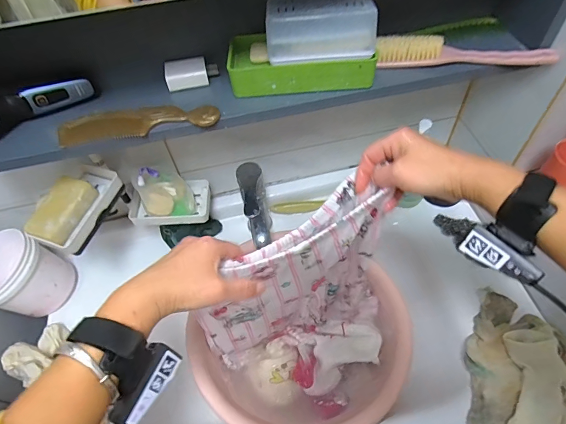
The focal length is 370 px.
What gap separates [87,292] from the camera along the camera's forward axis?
2.177 feet

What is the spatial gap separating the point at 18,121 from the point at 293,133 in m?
0.424

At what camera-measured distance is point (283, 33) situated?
1.357 feet

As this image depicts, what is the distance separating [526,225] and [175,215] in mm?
479

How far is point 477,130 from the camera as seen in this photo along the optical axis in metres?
0.646

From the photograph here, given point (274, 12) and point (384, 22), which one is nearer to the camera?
point (274, 12)

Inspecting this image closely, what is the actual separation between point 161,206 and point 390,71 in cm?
39.4

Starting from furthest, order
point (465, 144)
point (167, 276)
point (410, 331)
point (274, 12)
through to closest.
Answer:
point (465, 144) → point (410, 331) → point (274, 12) → point (167, 276)

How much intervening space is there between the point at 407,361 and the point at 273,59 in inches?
18.72

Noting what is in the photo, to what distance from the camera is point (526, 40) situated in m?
0.484

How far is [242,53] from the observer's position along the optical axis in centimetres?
48.7

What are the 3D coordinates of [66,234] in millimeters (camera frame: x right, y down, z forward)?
(-290, 30, 500)

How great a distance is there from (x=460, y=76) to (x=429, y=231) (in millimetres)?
293

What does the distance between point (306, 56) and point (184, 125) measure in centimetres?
16.5

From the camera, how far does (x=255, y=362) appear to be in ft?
2.028

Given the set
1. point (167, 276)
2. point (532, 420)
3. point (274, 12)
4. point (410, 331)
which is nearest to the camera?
point (167, 276)

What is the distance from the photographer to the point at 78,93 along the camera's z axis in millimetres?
467

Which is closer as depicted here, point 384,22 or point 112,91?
point 112,91

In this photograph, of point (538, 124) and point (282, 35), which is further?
point (538, 124)

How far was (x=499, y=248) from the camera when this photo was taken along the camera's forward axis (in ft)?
1.096

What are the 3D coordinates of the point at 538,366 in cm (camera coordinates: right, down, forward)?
(35.0, 21.2, 51.3)

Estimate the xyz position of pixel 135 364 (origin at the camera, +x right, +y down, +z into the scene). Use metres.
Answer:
(-0.125, 0.129, 0.317)

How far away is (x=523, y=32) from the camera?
0.486 meters
